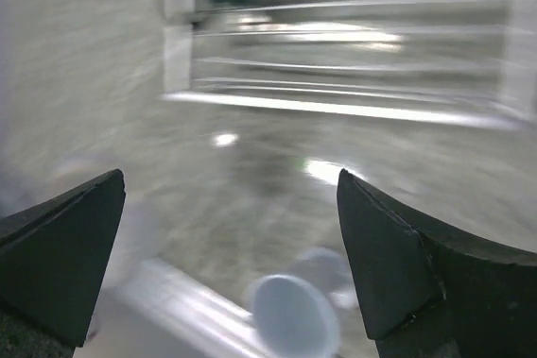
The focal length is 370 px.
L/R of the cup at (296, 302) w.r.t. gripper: Right
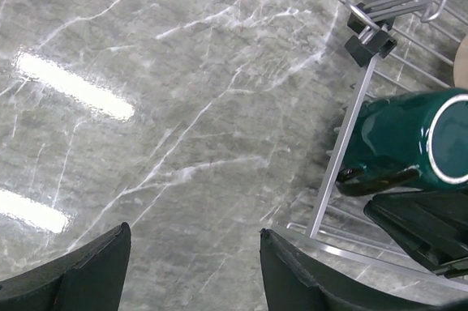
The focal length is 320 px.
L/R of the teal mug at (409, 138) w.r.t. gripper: Right
